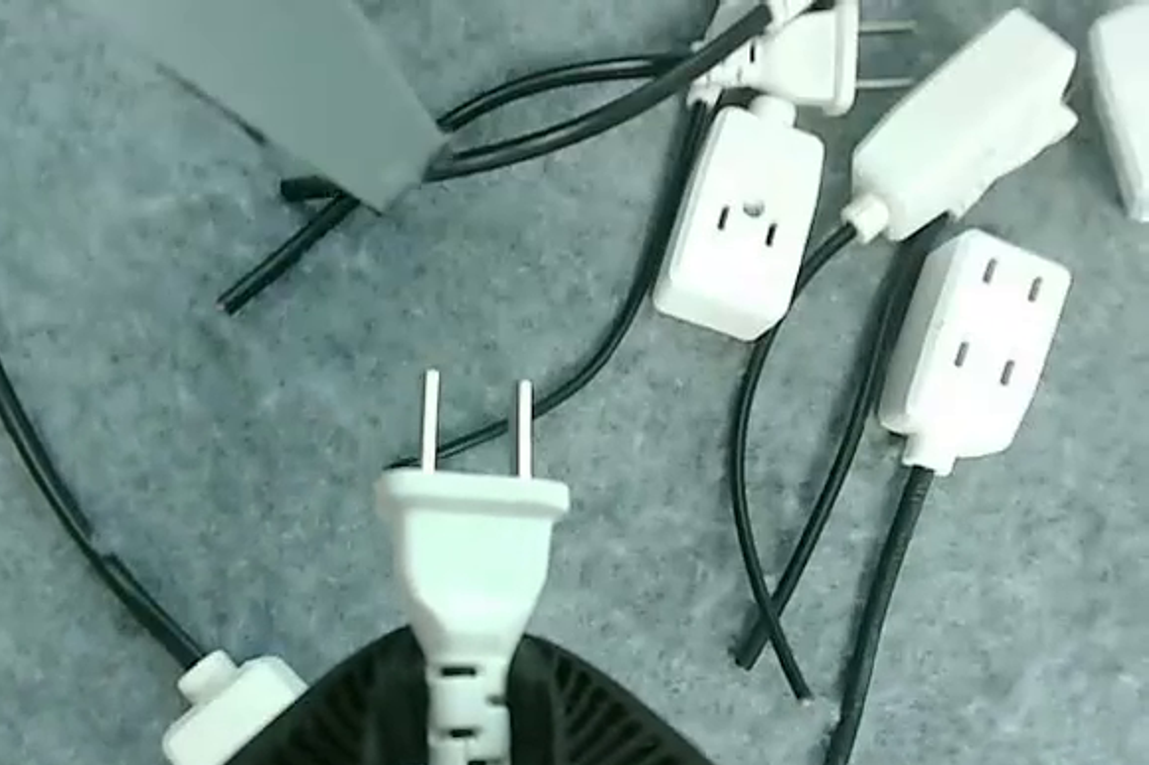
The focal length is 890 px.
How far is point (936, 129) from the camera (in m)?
0.21
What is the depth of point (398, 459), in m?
0.21
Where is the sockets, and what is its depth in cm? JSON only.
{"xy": [740, 216], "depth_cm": 20.8}
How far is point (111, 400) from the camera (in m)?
0.21
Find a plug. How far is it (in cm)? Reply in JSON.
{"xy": [473, 540], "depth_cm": 11.4}
